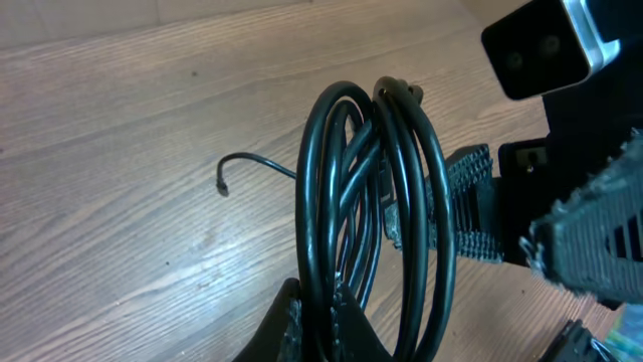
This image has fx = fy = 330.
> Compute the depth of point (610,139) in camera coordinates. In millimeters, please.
129 mm.
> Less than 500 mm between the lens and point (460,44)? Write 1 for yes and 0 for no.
0
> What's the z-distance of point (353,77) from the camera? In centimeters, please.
60.9 cm.
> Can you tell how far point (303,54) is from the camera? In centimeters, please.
59.6 cm.
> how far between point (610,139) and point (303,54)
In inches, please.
21.1 in.
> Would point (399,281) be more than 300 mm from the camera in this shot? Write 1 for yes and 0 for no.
1
